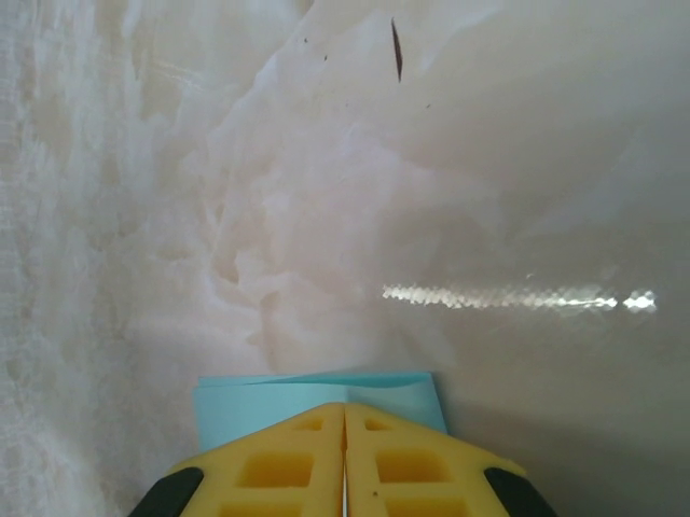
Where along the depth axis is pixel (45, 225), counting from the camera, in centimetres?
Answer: about 24 cm
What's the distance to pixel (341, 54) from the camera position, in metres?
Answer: about 0.10 m
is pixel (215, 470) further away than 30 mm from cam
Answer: yes
